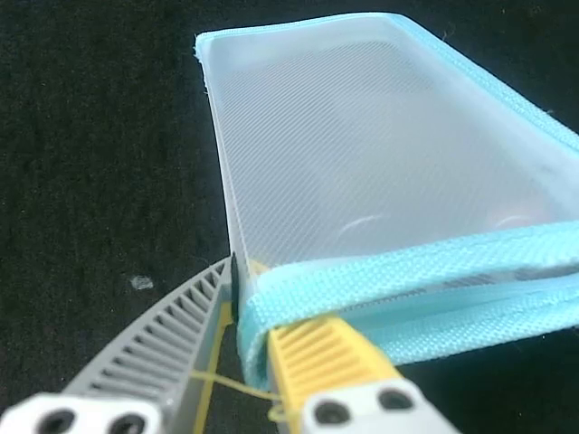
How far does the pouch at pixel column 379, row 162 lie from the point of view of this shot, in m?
0.250

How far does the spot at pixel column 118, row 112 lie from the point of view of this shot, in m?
0.313

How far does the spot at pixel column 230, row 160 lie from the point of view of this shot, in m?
0.257

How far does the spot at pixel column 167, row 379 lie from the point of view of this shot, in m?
0.087

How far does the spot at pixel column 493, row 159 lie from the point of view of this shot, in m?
0.240

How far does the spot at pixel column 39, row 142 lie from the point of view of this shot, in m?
0.308

